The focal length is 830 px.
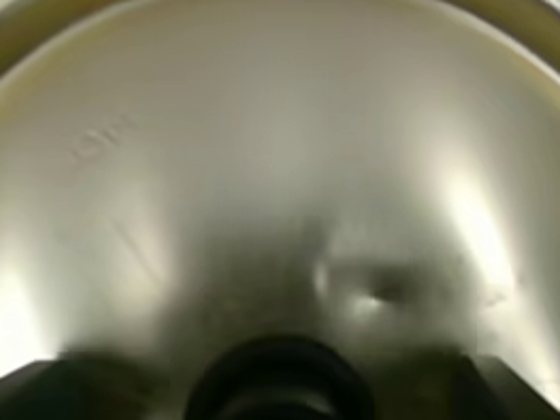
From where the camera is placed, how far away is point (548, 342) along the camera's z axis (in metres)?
0.138

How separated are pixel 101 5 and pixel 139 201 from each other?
3.3 centimetres

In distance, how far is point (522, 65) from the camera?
0.446ft

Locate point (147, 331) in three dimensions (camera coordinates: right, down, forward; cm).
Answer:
(-2.2, 2.0, 14.1)

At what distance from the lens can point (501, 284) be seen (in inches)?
5.42

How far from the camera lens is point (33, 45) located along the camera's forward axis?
5.48 inches

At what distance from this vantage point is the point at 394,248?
13.8 cm

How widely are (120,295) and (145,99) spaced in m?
0.033

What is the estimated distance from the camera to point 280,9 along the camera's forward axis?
0.451ft

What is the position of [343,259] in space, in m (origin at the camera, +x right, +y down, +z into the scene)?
(0.011, 0.008, 0.139)

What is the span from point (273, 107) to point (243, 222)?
0.065 feet

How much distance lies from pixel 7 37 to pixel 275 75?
44 millimetres

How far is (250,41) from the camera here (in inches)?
5.43

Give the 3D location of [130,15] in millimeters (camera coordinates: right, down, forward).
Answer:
(-24, -32, 139)

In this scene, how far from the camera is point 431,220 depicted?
0.137 m

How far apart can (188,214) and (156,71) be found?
24 millimetres

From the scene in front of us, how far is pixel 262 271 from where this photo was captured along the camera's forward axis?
0.139 m
